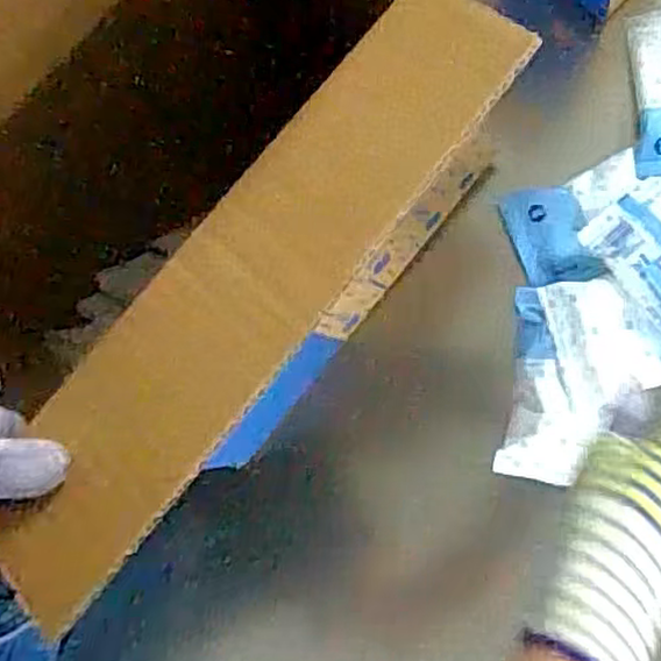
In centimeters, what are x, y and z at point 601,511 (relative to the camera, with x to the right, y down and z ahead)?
(12.3, 8.0, 35.2)

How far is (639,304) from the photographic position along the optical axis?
0.502 meters

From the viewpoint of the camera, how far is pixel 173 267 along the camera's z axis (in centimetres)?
32.1

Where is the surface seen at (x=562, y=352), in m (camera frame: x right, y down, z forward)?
(0.158, 0.014, 0.518)

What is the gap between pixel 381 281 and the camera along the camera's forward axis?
525mm

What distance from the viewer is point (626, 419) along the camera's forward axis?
0.395m

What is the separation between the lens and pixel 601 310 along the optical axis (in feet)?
1.679

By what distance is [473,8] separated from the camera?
280mm

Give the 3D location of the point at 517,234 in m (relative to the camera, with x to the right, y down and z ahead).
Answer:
(0.137, -0.070, 0.551)

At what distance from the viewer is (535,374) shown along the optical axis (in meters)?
0.524

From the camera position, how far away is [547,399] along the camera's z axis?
1.709 feet

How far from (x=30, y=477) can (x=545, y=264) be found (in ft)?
1.164

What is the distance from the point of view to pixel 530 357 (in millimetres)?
526
